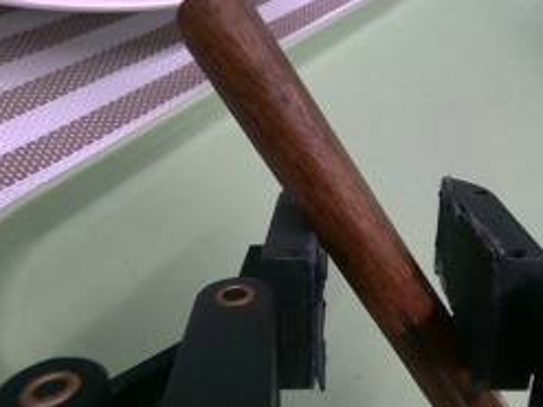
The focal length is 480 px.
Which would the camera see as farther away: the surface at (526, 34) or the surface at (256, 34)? surface at (526, 34)
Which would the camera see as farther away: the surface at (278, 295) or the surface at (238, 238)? surface at (238, 238)
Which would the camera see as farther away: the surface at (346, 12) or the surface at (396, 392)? surface at (346, 12)
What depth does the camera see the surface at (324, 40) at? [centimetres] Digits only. 21.7
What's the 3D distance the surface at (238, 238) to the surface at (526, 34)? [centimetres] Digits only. 23.8
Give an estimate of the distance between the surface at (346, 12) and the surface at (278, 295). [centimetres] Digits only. 18.6
